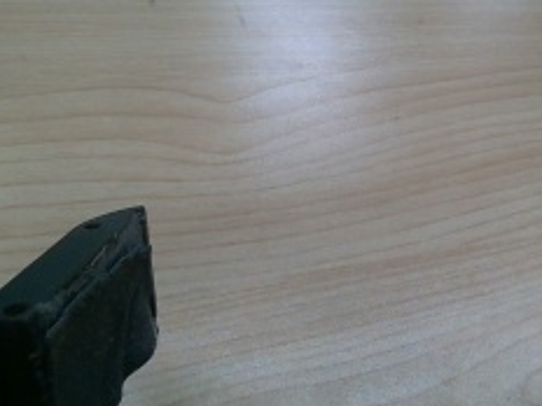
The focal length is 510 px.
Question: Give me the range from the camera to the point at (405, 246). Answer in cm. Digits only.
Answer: 13.8

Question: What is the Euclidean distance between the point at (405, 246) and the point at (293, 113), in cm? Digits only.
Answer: 6.2

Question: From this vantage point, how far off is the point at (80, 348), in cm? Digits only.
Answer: 7.0

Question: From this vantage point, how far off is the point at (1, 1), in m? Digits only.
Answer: 0.204

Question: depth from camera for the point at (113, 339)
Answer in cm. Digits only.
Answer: 7.9

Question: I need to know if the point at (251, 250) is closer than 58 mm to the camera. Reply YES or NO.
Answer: NO

